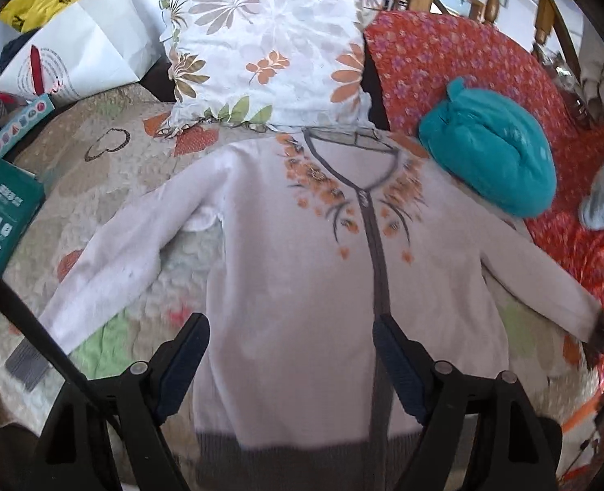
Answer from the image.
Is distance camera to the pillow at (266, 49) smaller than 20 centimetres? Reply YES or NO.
NO
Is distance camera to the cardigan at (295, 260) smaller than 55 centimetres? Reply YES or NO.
YES
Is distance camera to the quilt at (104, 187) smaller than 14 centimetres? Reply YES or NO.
NO
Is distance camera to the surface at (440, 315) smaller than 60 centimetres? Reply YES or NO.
YES
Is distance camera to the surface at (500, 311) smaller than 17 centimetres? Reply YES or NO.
NO
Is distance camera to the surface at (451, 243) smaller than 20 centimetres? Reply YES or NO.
NO
